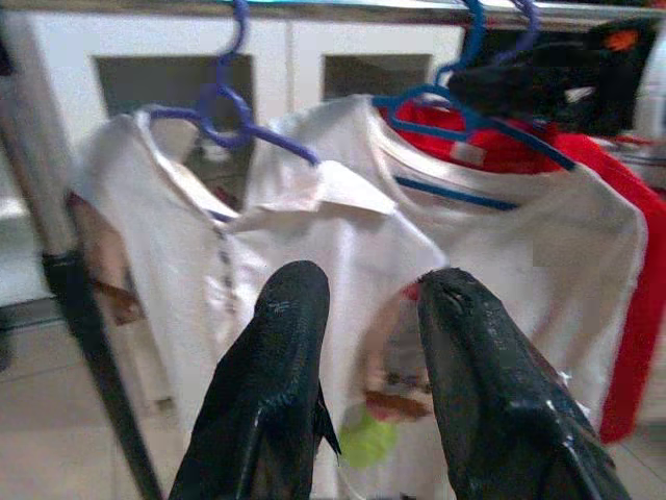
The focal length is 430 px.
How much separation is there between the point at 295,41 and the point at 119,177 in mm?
470

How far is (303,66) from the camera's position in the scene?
28.05 inches

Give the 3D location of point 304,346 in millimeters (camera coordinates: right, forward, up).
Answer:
(-5, 69, -16)

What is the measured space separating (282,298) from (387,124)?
32.1cm

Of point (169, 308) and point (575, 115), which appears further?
point (169, 308)

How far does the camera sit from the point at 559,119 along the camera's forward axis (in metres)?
0.24

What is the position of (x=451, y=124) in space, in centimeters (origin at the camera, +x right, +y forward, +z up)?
(10.0, 37.0, 11.0)

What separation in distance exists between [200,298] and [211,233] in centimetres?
6.3

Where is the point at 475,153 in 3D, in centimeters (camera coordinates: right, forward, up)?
(12.1, 37.0, 8.4)

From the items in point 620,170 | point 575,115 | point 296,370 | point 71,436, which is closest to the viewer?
point 296,370

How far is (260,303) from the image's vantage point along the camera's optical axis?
7.9 cm

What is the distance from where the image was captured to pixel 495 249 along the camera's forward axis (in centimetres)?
37.6

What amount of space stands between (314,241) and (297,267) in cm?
20.1

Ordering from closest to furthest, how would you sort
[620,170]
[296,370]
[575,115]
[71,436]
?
[296,370], [575,115], [620,170], [71,436]

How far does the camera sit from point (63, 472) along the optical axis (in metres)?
0.82

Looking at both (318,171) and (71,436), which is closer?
(318,171)

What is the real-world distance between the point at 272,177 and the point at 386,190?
121mm

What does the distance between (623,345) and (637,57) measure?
10.14 inches

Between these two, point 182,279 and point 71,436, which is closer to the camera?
point 182,279

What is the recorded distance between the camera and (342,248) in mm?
291

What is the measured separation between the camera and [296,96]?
2.399ft

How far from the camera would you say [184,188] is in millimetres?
319

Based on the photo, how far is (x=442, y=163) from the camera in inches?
14.65
